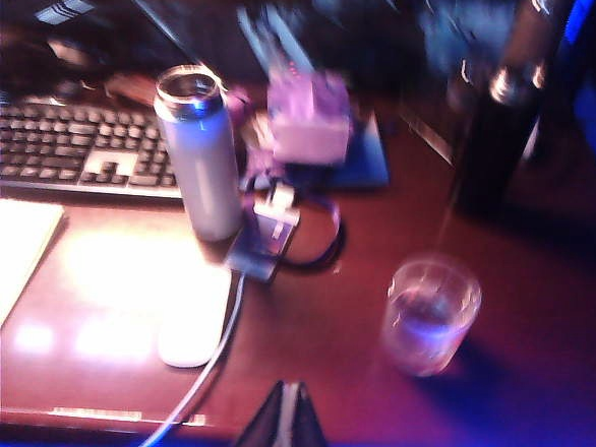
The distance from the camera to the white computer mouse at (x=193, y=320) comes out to 47.8 cm.
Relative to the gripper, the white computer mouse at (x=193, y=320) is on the left.
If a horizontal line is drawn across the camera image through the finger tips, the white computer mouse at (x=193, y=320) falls above it.
